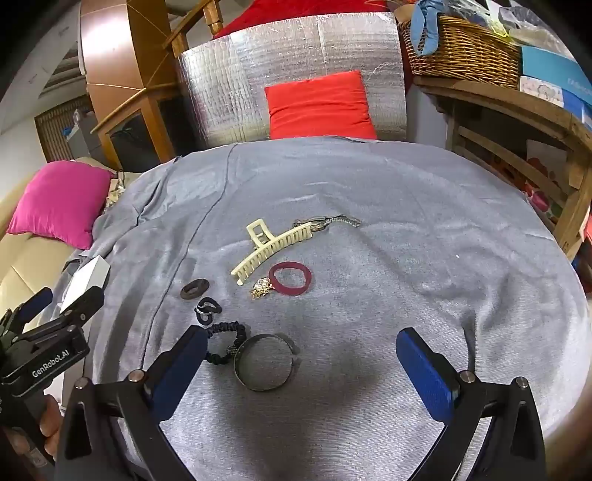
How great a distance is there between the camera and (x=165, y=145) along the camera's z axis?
0.79 metres

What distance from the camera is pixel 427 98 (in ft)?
2.40

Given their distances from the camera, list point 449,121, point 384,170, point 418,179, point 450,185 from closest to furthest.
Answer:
point 450,185 < point 418,179 < point 384,170 < point 449,121

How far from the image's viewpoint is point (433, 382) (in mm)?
66

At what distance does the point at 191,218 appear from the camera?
1.561 ft

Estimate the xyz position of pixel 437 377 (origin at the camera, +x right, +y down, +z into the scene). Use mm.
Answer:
(51, 43, 65)

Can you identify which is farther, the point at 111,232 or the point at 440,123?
the point at 440,123

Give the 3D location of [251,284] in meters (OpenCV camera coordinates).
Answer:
(-0.063, 0.030, 0.292)

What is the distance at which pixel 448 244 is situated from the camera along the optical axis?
0.910 ft

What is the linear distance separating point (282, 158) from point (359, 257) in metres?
0.48

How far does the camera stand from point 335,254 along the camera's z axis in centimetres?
29.7

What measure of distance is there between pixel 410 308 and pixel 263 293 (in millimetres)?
167

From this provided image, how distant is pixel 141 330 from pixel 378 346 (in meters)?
0.31

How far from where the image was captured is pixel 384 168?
0.46 m

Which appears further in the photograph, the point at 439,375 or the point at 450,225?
the point at 450,225

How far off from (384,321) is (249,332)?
0.14 metres

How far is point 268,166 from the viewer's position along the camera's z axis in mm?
611

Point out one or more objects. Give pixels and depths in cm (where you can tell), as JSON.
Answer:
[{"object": "metal chain bracelet", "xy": [317, 226]}, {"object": "black scrunchie", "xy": [226, 342], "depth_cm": 23.3}, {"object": "maroon hair band", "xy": [290, 278]}, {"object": "jewelled brooch", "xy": [263, 288], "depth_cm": 27.0}, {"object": "metal bangle", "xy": [265, 362]}]
